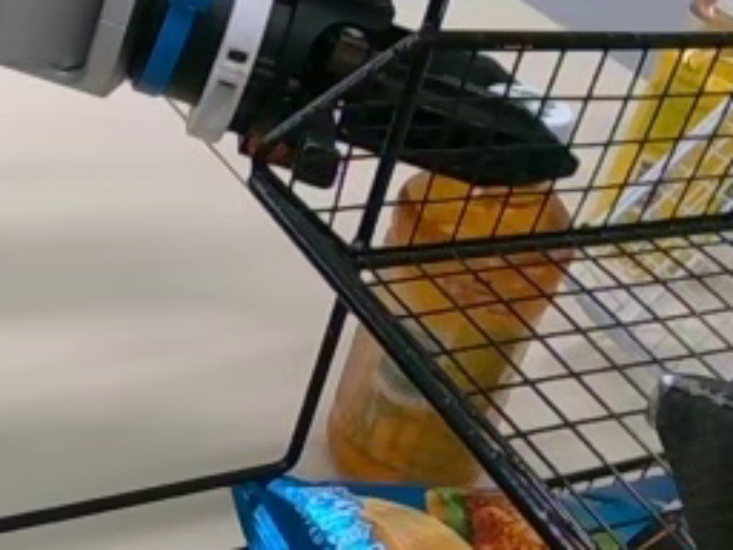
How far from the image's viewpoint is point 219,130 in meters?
0.333

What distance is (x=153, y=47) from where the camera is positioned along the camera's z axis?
31.8cm

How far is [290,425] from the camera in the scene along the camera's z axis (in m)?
0.445

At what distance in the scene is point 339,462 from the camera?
1.397ft

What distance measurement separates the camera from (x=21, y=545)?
0.366 m

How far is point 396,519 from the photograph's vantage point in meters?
0.310

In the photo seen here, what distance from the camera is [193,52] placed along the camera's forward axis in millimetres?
318

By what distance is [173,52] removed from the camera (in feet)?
1.040

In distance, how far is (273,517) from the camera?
0.310 m
